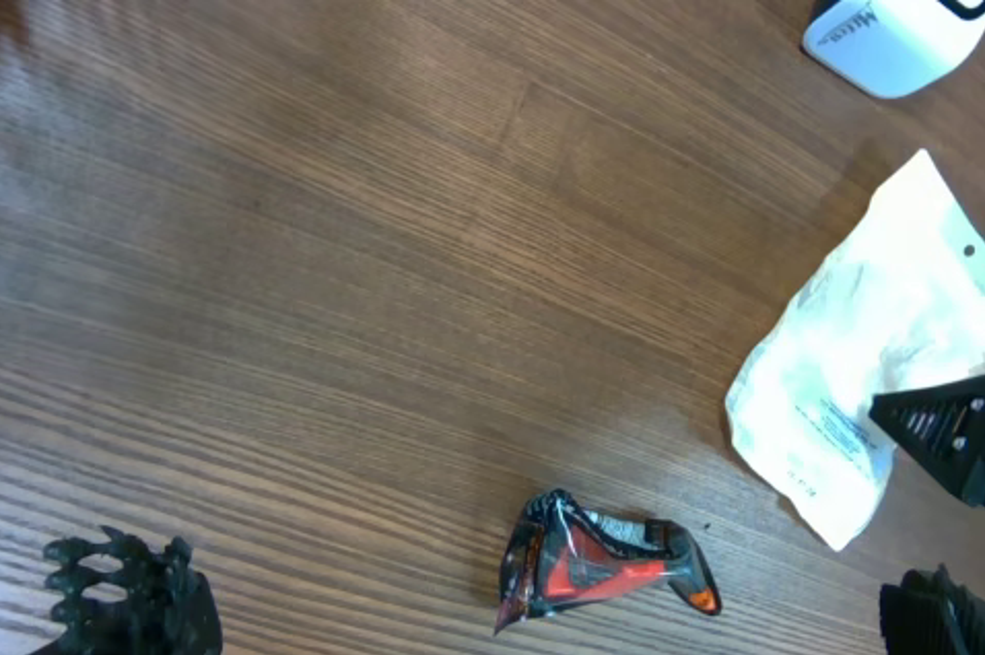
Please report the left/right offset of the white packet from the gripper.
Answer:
0.239 m right
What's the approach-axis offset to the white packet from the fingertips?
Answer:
0.352 m
